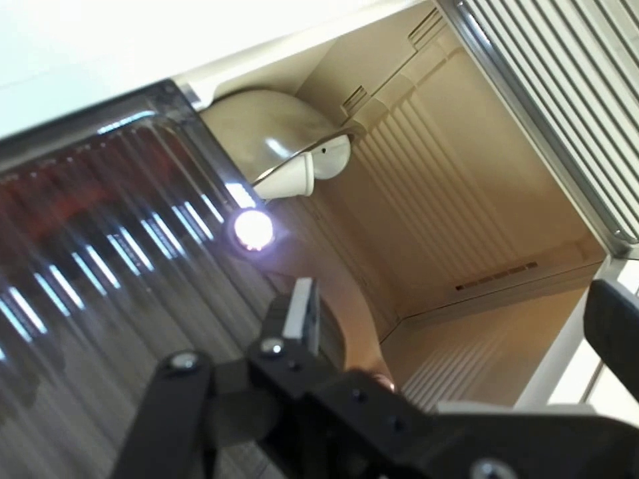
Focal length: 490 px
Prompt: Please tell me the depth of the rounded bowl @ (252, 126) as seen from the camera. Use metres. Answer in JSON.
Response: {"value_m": 0.337}

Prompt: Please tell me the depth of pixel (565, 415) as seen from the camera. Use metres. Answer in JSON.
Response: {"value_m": 0.092}

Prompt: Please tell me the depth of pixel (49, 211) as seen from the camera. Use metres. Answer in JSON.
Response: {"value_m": 0.163}

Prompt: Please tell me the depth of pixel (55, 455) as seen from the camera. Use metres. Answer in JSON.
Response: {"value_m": 0.143}

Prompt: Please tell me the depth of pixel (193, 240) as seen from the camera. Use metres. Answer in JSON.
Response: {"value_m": 0.179}

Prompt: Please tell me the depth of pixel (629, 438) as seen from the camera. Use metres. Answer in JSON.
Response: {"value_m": 0.084}

